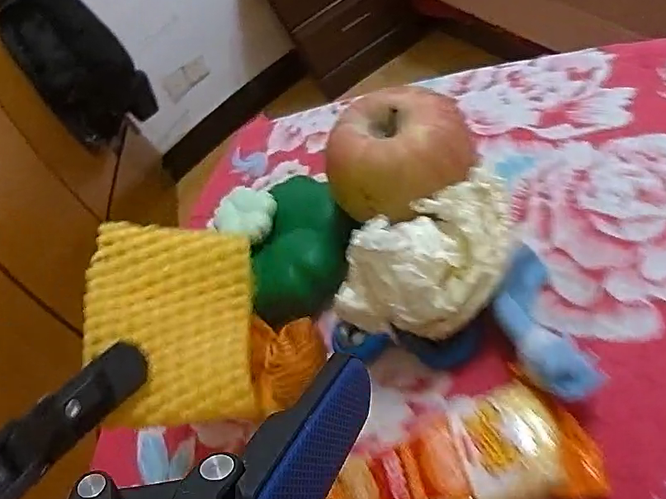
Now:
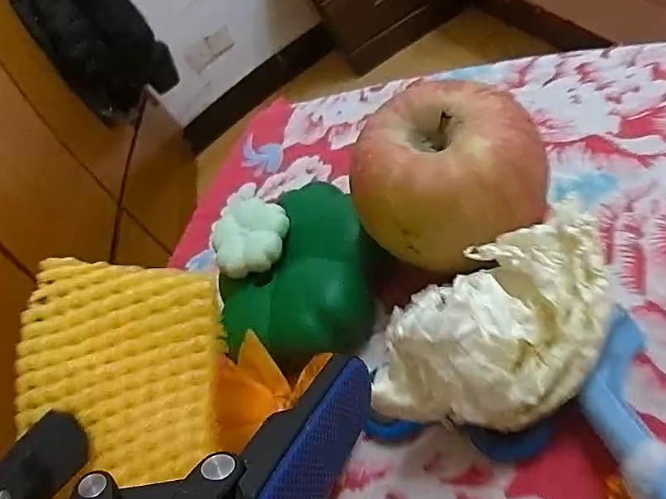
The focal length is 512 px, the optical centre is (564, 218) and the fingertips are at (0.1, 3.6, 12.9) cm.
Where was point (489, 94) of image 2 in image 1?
[429, 94]
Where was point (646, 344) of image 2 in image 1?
[550, 277]
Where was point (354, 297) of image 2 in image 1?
[330, 257]
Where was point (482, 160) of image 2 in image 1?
[421, 141]
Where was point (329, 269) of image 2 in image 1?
[310, 237]
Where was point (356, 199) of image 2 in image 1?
[331, 182]
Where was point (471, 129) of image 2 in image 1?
[414, 119]
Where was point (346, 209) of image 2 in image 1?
[323, 194]
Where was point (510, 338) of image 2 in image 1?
[436, 258]
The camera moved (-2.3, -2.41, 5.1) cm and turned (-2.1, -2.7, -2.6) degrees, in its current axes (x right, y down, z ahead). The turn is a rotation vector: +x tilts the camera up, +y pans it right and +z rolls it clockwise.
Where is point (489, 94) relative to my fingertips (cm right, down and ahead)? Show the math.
Match in image 1: (429, 94)
Lens distortion: too large to triangulate
Depth by eye ~ 16.5 cm
Right of the camera = (x - centre x) * depth / focal length = (489 - 564) * 16.5 / 512 = -2.4 cm
Down from the camera = (y - centre y) * depth / focal length = (94 - 218) * 16.5 / 512 = -4.0 cm
Offset = (right, down, depth) - fingertips = (-2.4, -4.0, 16.5) - (0.1, 3.6, 12.9) = (-2.5, -7.6, 3.6) cm
Between the fingers? no
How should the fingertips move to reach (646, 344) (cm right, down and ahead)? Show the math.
Match in image 1: (550, 277)
Lens distortion: small
Corrected for the turn = (550, 277) rotated by (2.1, 2.7, 2.6) degrees = (572, 258)
Parallax in y = 258 - 344 = -86 px
Pixels from centre = 258 - 218 = 40 px
Depth = (focal length * move down - pixels from centre * move ahead) / parallax = (512 * (-2.41) - 40 * 5.1) / (-86) = (-1233.92 - 204) / (-86) = -1437.92 / (-86) = 16.7 cm
Right of the camera ~ 2.8 cm
Down from the camera ~ 4.2 cm
Offset = (right, down, depth) - fingertips = (2.8, 4.2, 16.7) - (0.1, 3.6, 12.9) = (2.7, 0.6, 3.8) cm
Between the fingers? no
